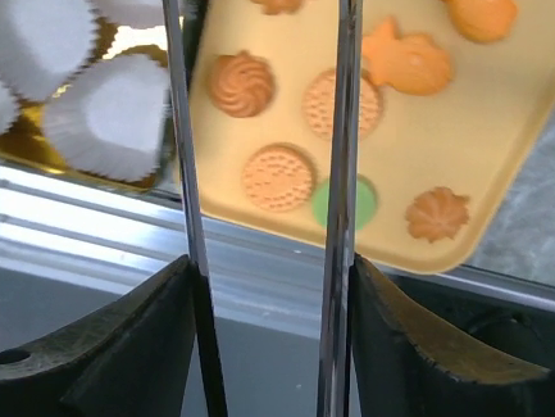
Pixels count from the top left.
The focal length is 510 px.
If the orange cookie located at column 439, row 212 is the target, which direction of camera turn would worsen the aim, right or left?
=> left
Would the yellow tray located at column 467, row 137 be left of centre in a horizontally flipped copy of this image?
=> yes
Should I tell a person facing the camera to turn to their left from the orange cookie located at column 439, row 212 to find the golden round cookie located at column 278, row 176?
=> no
